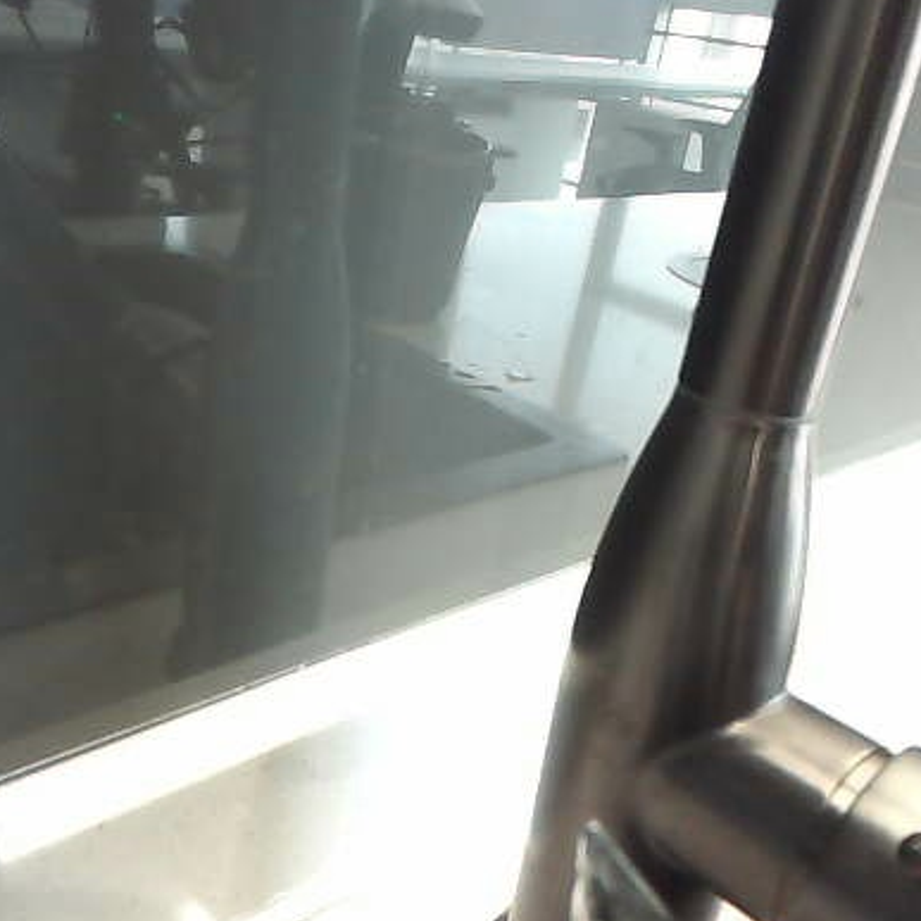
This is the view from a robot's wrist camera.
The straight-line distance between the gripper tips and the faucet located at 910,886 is 11.2 cm.
